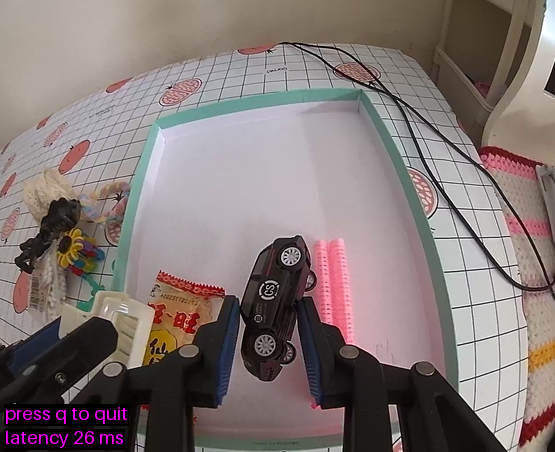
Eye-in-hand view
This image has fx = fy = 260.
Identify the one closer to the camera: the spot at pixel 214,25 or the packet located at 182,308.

the packet located at 182,308

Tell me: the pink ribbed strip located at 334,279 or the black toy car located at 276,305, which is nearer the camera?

the black toy car

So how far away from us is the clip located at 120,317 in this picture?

12.7 cm

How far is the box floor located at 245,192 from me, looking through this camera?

21.5 cm

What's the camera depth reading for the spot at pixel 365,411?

5.1 cm

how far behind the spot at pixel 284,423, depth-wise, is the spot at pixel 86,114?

22.9 cm

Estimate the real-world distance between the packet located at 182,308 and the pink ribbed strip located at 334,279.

9.9 cm

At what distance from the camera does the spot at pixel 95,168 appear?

26.9 cm

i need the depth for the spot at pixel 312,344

8.4 cm

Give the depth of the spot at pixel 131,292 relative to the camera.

17.8 cm

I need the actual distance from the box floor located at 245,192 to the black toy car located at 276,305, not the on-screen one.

12.5 cm

